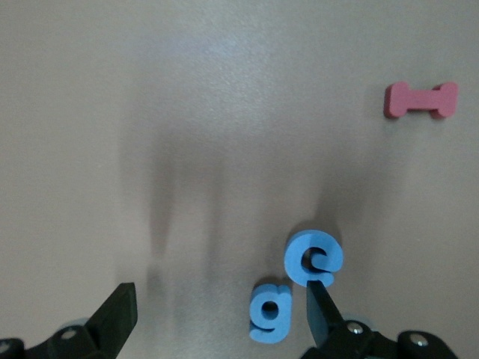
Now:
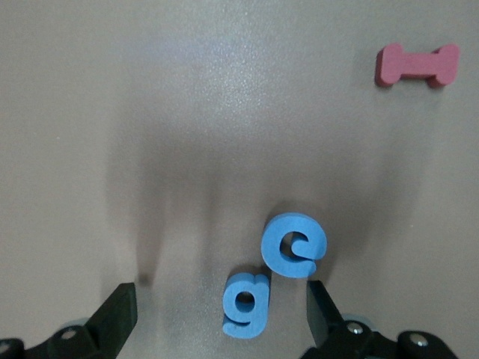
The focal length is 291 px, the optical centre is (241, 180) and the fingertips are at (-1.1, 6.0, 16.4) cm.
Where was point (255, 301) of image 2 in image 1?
[279, 309]
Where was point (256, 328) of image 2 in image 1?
[280, 334]
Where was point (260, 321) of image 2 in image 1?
[283, 327]
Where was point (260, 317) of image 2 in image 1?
[284, 324]
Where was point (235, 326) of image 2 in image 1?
[261, 332]
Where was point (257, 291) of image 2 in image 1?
[280, 300]
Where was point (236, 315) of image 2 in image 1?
[262, 323]
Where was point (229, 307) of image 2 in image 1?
[256, 315]
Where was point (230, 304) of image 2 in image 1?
[257, 313]
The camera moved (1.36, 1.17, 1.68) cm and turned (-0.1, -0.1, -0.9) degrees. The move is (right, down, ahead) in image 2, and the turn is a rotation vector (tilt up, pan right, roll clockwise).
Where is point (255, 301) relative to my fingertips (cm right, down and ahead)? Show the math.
Match in image 1: (279, 309)
Lens distortion: small
Without the rotation = (279, 309) rotated by (0.1, 0.1, 0.9) degrees = (277, 309)
Parallax in x = 277 − 255 = 22 px
Pixels from centre = 277 − 241 = 36 px
Depth = (focal length × move right − pixels from centre × move ahead) ÷ parallax = (291 × 1.36 − 36 × 1.68) ÷ 22 = (395.76 − 60.48) ÷ 22 = 335.28 ÷ 22 = 15.2 cm
Right of the camera = (x − centre x) × depth ÷ focal length = (255 − 241) × 15.2 ÷ 291 = 0.7 cm
Down from the camera = (y − centre y) × depth ÷ focal length = (301 − 180) × 15.2 ÷ 291 = 6.3 cm
From the fingertips = (right, down, depth) − fingertips = (0.7, 6.3, 15.2) − (-1.1, 6.0, 16.4) = (1.8, 0.3, -1.2) cm
Is that point where the fingertips would close? yes
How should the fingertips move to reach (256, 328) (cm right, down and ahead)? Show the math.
Match in image 1: (280, 334)
Lens distortion: small
Without the rotation = (280, 334) rotated by (0.1, 0.1, 0.9) degrees = (278, 334)
Parallax in x = 278 − 256 = 22 px
Pixels from centre = 278 − 241 = 37 px
Depth = (focal length × move right − pixels from centre × move ahead) ÷ parallax = (291 × 1.36 − 37 × 1.68) ÷ 22 = (395.76 − 62.16) ÷ 22 = 333.6 ÷ 22 = 15.2 cm
Right of the camera = (x − centre x) × depth ÷ focal length = (256 − 241) × 15.2 ÷ 291 = 0.8 cm
Down from the camera = (y − centre y) × depth ÷ focal length = (328 − 180) × 15.2 ÷ 291 = 7.7 cm
From the fingertips = (right, down, depth) − fingertips = (0.8, 7.7, 15.2) − (-1.1, 6.0, 16.4) = (1.9, 1.7, -1.2) cm
Is that point where the fingertips would close? maybe
